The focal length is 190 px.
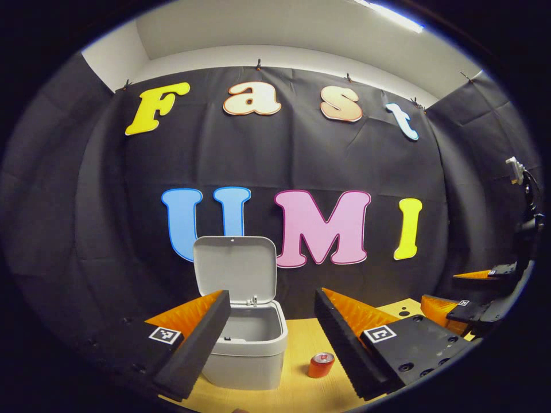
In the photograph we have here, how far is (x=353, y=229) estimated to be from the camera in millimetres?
615

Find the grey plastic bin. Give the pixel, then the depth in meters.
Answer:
(248, 344), 0.229 meters

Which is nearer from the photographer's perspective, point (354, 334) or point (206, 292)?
point (354, 334)

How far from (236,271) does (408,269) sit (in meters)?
0.754

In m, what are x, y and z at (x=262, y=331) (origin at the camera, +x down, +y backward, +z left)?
(0.377, -0.382, 0.032)

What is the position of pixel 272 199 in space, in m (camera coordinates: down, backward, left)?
(-0.028, -0.623, 0.011)

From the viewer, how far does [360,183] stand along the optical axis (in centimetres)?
62.5

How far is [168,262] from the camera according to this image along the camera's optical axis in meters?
0.606

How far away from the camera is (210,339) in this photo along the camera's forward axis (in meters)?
0.078

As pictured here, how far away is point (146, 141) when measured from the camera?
601mm

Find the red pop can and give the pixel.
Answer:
(321, 365)

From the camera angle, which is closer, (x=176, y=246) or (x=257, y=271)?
(x=257, y=271)

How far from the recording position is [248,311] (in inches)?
15.02

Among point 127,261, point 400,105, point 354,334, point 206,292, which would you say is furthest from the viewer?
point 400,105

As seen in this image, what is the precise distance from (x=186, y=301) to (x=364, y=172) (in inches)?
36.64

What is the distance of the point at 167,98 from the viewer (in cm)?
60.9

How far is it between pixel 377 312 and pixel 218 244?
1.168 feet

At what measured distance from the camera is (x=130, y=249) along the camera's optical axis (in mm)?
597

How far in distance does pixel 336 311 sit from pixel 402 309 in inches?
34.45
